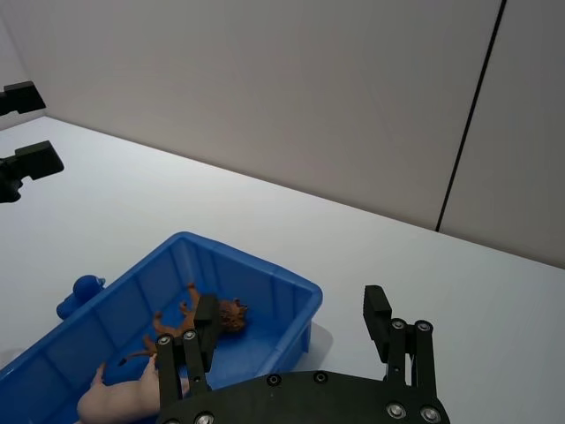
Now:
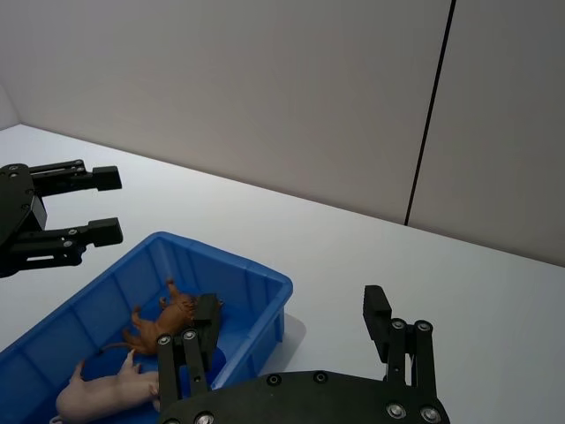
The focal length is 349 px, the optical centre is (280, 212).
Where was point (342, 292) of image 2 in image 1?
hidden
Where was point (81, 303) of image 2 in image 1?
[103, 305]
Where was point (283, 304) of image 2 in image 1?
[313, 314]
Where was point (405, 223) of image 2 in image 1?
[437, 229]
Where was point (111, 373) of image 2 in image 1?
[133, 378]
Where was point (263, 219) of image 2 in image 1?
[287, 220]
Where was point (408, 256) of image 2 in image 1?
[440, 265]
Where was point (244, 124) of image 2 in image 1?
[269, 121]
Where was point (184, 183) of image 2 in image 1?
[206, 180]
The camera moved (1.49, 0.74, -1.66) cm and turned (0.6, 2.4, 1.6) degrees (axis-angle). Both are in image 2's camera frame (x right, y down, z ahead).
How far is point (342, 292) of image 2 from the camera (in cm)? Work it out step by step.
In image 1: hidden, so can't triangulate
Depth ≈ 40.3 cm
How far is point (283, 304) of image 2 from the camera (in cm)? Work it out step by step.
In image 1: (313, 314)
Lens distortion: small
Without the rotation = (313, 314) rotated by (-0.6, -2.4, -1.6) degrees = (301, 317)
Disparity in x = 301 − 283 = 18 px
Pixels from centre = 301 − 280 = 21 px
Depth = (focal length × move right − pixels from centre × move ahead) ÷ disparity = (349 × 1.49 − 21 × (-1.66)) ÷ 18 = (520.01 − (-34.86)) ÷ 18 = 554.87 ÷ 18 = 30.8 cm
